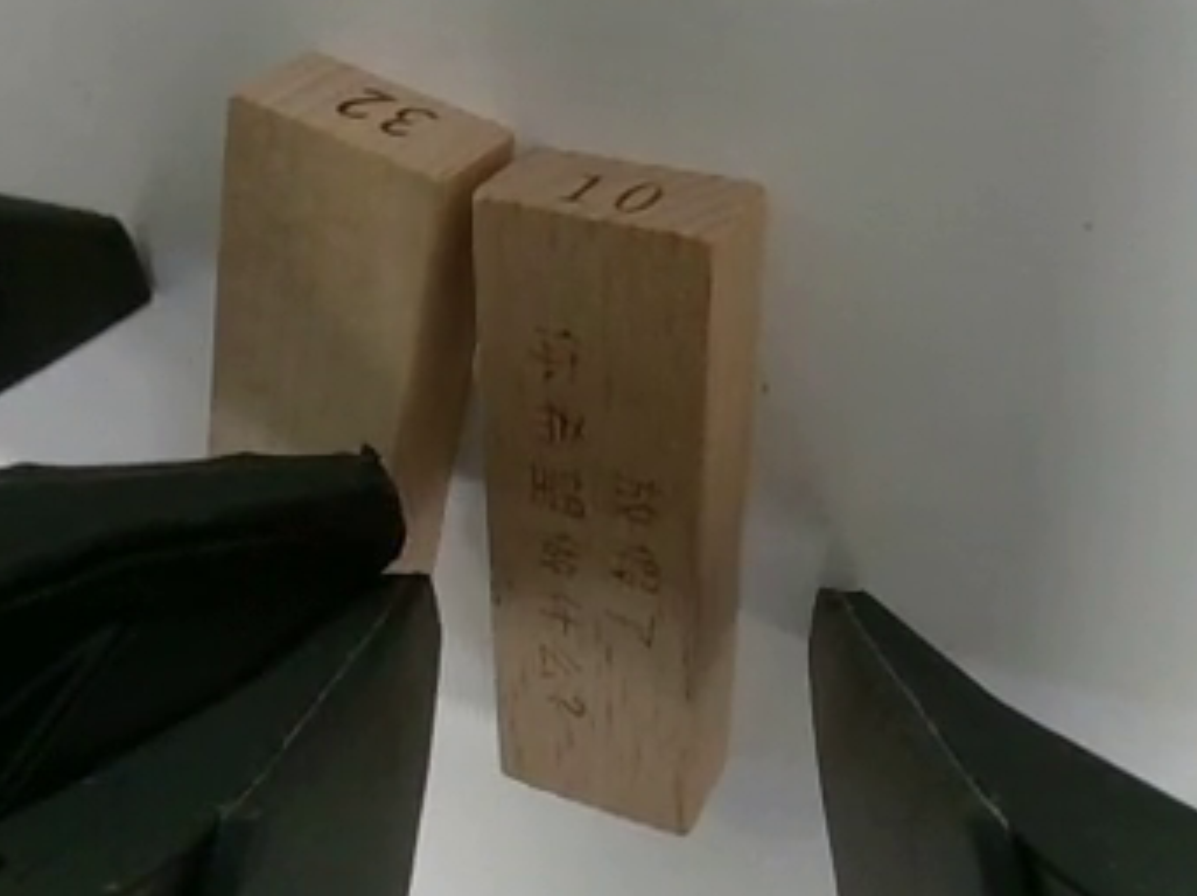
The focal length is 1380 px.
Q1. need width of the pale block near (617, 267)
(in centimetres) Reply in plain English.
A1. Probably around 2.6 cm.

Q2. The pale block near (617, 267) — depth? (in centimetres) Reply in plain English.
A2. Around 12.4 cm.

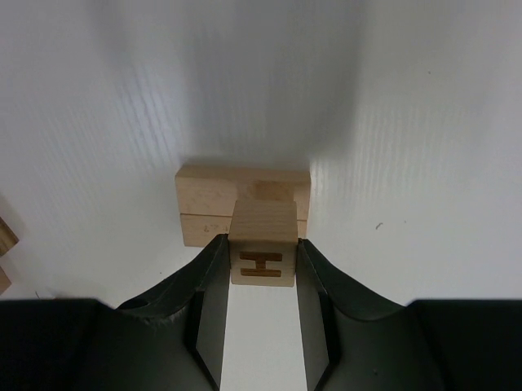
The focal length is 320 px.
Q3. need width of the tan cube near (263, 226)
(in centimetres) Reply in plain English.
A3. Probably around 2.9 cm.

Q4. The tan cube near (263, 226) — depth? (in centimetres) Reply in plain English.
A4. Around 14.3 cm.

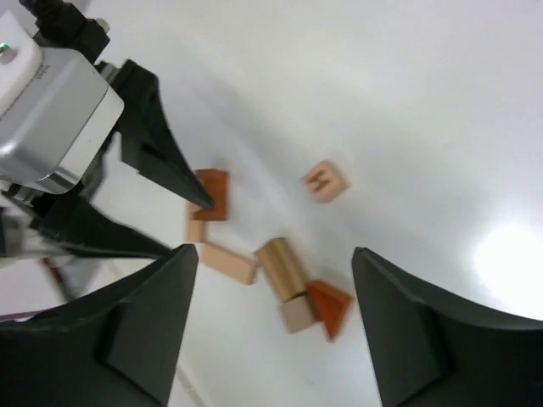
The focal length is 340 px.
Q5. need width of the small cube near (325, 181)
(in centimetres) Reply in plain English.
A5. Probably around 3.2 cm.

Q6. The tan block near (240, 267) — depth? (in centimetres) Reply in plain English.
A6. Around 37.5 cm.

